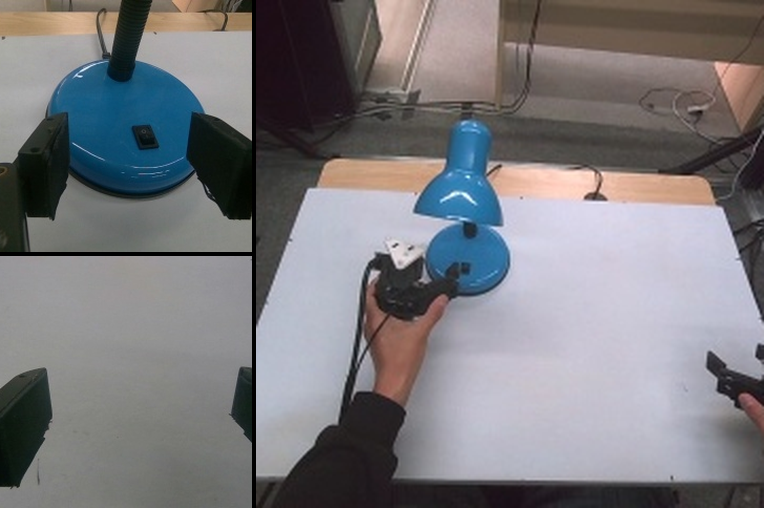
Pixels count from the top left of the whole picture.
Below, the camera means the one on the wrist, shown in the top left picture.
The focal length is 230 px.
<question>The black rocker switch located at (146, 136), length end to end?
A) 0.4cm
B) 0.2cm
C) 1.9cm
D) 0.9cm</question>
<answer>C)</answer>
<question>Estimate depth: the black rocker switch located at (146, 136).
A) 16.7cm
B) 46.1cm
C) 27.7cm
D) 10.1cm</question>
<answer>A)</answer>
